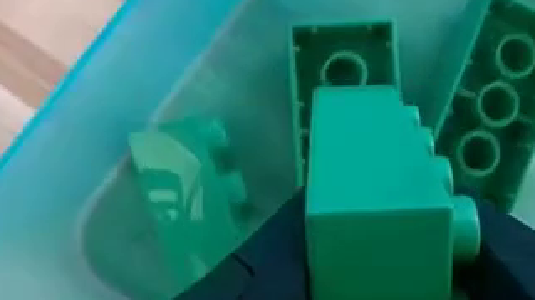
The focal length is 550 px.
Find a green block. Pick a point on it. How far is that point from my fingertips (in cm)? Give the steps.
Where the fingertips would meet: at (382, 206), depth ≈ 10.9 cm
Green block: at (391, 223), depth ≈ 7.3 cm
Forward = object depth - fingertip depth = 7.3 - 10.9 = -3.6 cm
Right of the fingertips ≈ -0.2 cm
Down from the fingertips ≈ -0.4 cm
Distance = sqrt(forward^2 + right^2 + down^2) = sqrt((-3.6)^2 + (-0.2)^2 + (-0.4)^2) = 3.6 cm
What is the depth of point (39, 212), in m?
0.168
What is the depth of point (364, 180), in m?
0.081
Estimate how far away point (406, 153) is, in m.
0.090
